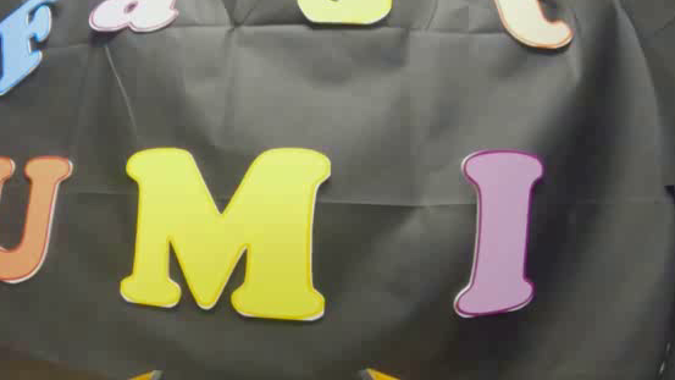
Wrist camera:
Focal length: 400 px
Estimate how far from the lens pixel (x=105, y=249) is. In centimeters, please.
Somewhere near 58.6 centimeters.
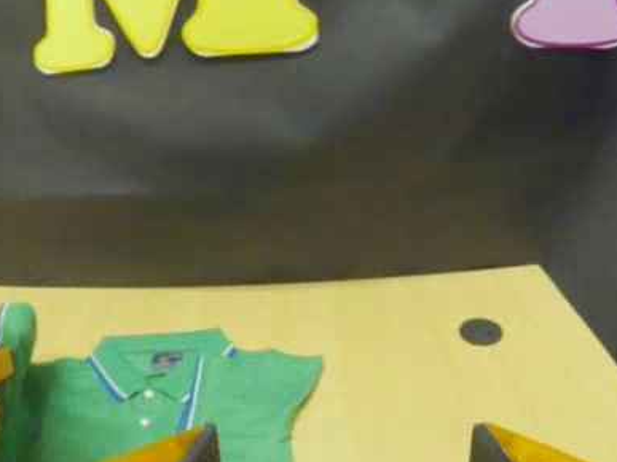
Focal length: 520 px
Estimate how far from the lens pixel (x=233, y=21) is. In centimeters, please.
Somewhere near 50.5 centimeters.
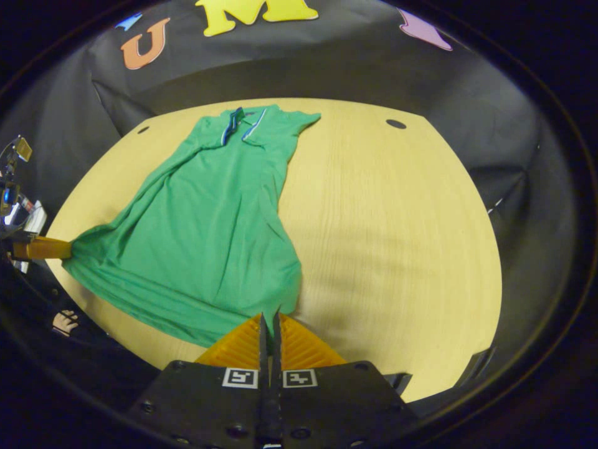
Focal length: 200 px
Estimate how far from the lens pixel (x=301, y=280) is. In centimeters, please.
Somewhere near 20.1 centimeters.
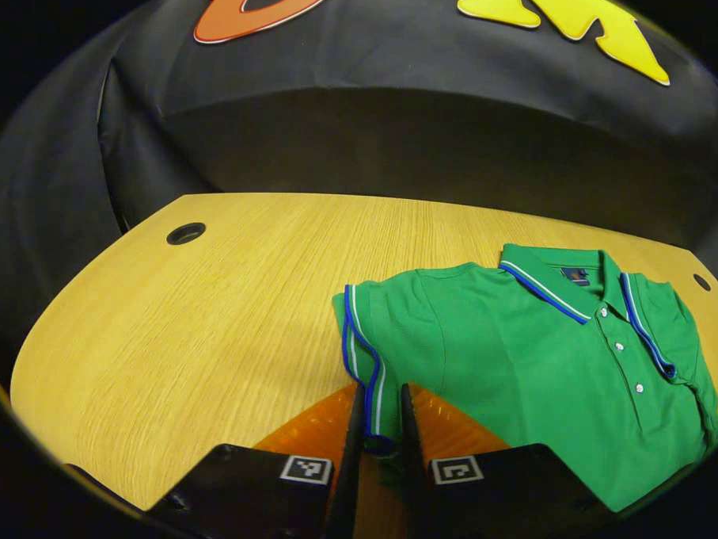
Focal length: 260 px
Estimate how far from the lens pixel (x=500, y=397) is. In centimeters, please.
Somewhere near 12.6 centimeters.
